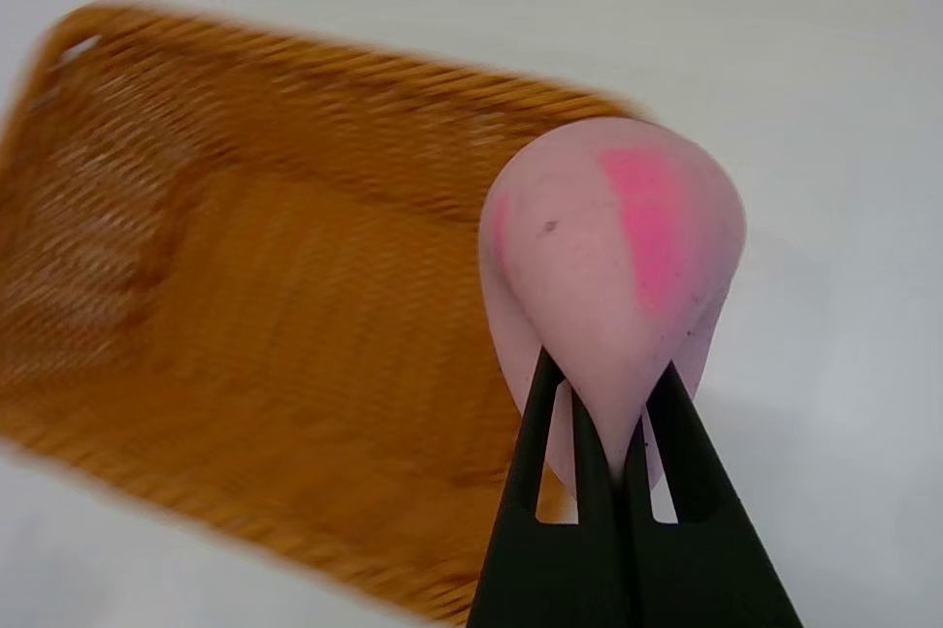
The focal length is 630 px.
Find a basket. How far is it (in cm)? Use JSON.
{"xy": [210, 328], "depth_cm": 33.4}
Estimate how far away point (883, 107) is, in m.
0.291
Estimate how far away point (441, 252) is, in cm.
31.8
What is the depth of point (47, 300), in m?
0.301
